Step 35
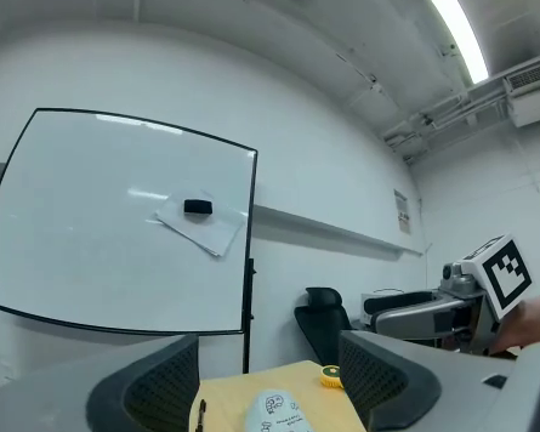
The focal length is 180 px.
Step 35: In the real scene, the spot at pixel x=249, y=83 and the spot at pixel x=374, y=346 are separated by 170 cm, point to point.
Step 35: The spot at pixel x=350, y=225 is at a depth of 141 cm.
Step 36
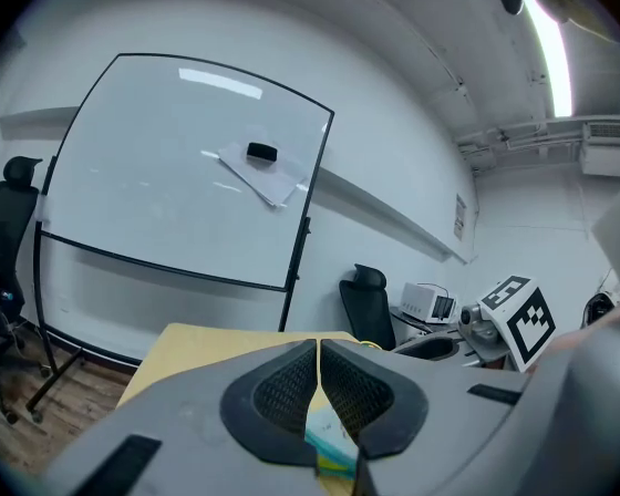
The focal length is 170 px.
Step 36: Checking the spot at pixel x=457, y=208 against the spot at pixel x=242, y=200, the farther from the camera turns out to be the spot at pixel x=457, y=208.
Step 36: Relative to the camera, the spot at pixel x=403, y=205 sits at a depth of 117 cm.
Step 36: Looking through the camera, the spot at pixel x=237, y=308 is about 86 cm away.
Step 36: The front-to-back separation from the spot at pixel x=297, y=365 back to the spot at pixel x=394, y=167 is 103 cm.
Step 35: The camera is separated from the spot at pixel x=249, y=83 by 133 cm.
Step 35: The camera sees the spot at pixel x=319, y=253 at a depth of 137 cm.
